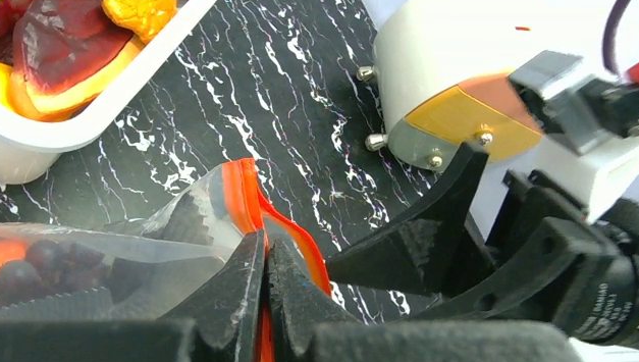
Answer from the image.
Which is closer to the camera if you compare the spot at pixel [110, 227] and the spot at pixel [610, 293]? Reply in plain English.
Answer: The spot at pixel [610, 293] is closest.
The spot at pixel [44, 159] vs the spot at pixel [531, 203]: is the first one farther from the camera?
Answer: yep
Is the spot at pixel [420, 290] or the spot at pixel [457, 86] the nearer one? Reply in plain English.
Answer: I'd say the spot at pixel [420, 290].
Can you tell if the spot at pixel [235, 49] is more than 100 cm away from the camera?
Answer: nope
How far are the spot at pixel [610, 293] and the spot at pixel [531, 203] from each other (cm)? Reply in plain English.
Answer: 5.4 cm or so.
